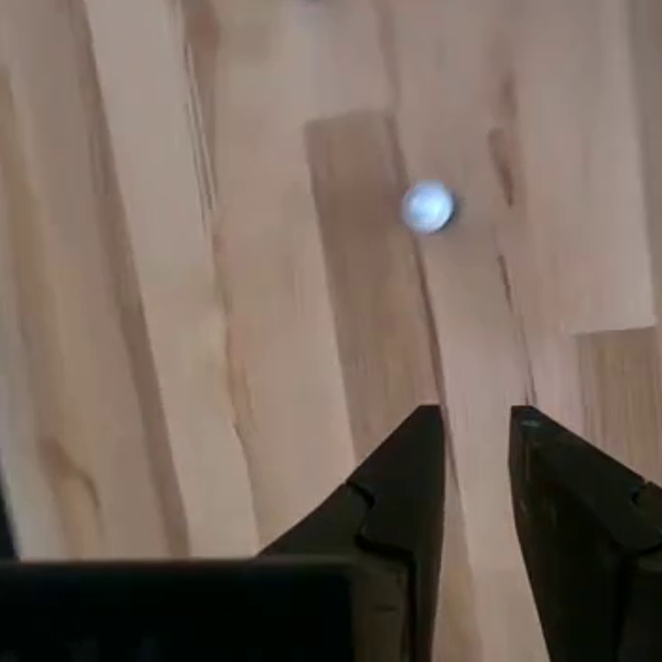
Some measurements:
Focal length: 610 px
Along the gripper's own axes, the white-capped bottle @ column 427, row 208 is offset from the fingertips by 9 millimeters to the left, 19 millimeters up and 115 millimeters forward.
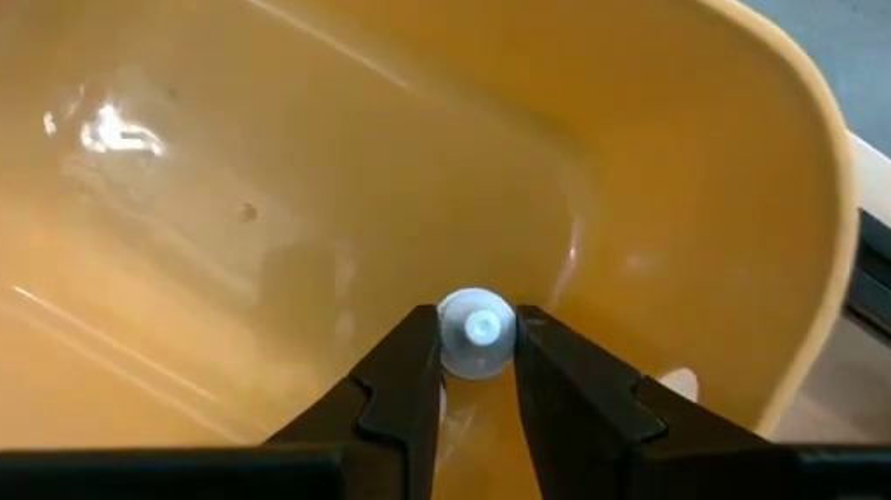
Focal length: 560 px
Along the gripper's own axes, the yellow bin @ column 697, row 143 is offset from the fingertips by 43 millimeters to the right, 33 millimeters up and 15 millimeters forward.
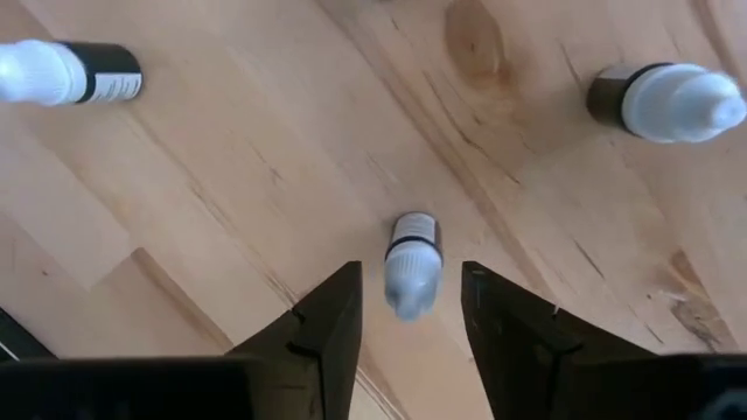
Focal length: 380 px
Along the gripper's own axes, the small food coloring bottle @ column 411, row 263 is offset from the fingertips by 1 millimeter to the left, 4 millimeters up and 0 millimeters forward.
